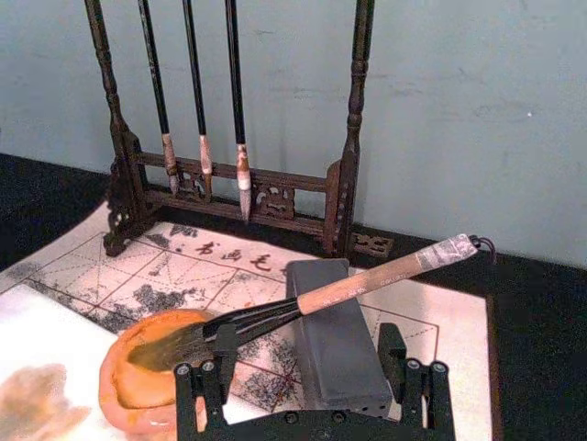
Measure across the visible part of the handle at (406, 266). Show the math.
Physical span ≈ 11.3 cm
Edge pixels: (298, 305), (472, 243)
Span in the image = sqrt((472 - 298)^2 + (305 - 243)^2) = 185 px
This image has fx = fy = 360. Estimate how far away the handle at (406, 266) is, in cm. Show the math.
Distance from the camera = focal length * physical span / span in the image = 360 * 11.3 / 185 = 22.0 cm
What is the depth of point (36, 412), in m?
0.256
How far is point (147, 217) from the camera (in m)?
0.439
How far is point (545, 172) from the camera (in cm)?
35.9
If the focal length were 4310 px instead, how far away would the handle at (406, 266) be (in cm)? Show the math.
Distance from the camera = focal length * physical span / span in the image = 4310 * 11.3 / 185 = 263.3 cm
